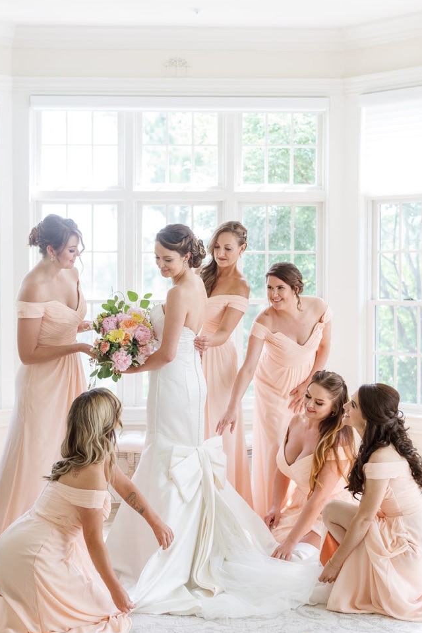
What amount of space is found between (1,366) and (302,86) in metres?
3.05

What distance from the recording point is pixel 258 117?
5693mm

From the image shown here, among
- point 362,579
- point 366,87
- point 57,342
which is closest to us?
point 362,579

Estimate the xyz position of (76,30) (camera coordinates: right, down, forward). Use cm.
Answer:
(-98, -208, 530)

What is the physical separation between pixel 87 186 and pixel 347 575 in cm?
354

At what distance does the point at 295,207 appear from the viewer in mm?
5703

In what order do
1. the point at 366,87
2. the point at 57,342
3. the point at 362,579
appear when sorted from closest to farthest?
the point at 362,579 → the point at 57,342 → the point at 366,87

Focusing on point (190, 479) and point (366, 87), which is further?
point (366, 87)

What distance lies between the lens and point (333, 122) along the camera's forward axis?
551 cm

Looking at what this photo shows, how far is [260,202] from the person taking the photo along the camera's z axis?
5662mm

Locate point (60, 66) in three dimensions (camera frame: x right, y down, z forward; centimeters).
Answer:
(-111, -184, 537)

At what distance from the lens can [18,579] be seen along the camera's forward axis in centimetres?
285

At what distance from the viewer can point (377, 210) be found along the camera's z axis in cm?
555

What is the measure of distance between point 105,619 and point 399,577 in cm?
129

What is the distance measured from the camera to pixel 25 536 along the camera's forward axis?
2907 millimetres

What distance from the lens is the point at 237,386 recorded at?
4.21m

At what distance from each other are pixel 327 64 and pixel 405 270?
1650 millimetres

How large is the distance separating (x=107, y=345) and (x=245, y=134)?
279 centimetres

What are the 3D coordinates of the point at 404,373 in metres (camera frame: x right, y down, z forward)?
(1.45, 0.43, 5.47)

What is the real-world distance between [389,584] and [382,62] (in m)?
3.73

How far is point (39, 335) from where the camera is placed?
153 inches

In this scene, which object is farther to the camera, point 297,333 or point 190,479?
point 297,333

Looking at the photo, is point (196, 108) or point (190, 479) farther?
point (196, 108)
